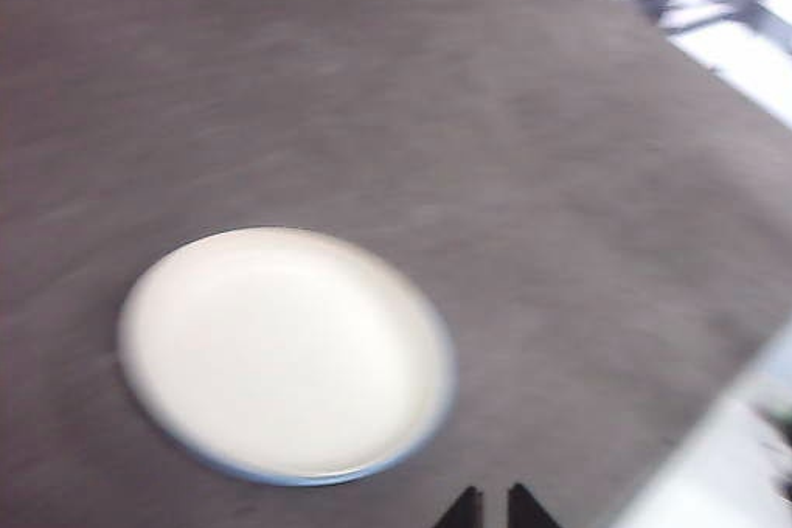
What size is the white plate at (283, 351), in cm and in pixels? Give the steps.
True span ≈ 22.4 cm
Opposite edges: (120, 356), (451, 356)
Span in the image = 451 − 120 = 331 px
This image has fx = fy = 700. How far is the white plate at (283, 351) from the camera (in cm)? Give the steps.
Depth = focal length × true span ÷ span in the image = 700 × 22.4 ÷ 331 = 47.4 cm
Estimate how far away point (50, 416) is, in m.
0.425
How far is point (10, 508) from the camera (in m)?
0.387
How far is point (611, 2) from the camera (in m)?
1.065
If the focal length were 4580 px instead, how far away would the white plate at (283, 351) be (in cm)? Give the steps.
Depth = focal length × true span ÷ span in the image = 4580 × 22.4 ÷ 331 = 309.9 cm
